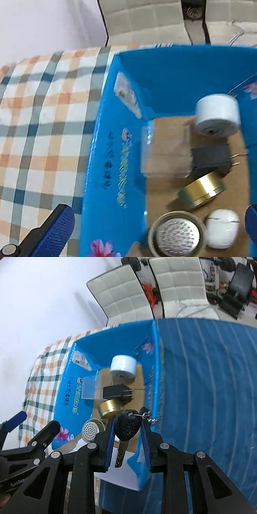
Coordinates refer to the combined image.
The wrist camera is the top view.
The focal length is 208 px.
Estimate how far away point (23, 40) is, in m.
0.562
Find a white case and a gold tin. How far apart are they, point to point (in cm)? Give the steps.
White case: pixel (222, 228), depth ≈ 25.1 cm
Gold tin: pixel (201, 189), depth ≈ 25.0 cm
Offset in the image plane ≈ 6.4 cm
Depth offset = 25.1 - 25.0 = 0.1 cm
Distance = √(offset in the image plane² + depth offset²) = √(6.4² + 0.1²) = 6.4 cm
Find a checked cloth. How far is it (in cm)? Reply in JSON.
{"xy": [16, 130], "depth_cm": 39.6}
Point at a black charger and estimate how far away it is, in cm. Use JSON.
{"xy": [210, 159], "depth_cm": 26.5}
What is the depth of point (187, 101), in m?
0.333
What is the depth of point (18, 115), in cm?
40.7
